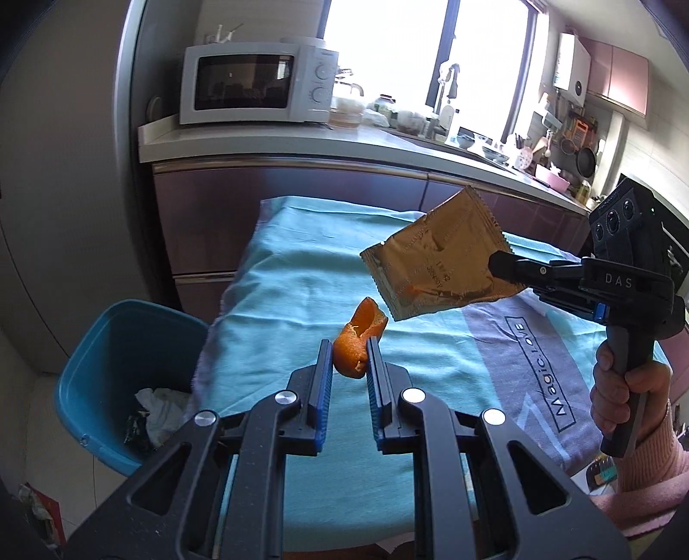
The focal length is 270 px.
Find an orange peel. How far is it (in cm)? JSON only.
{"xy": [360, 345], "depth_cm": 12.8}
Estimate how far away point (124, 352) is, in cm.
25.6
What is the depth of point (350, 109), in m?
0.77
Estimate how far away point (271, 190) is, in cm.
57.9
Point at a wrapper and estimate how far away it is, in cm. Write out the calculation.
Position in the image: (435, 267)
Edge pixels: (417, 219), (466, 306)
Span in the image = sqrt((466 - 417)^2 + (306 - 219)^2) = 100 px
Real span ≈ 7.3 cm
Depth = focal length * real span / span in the image = 270 * 7.3 / 100 = 19.7 cm
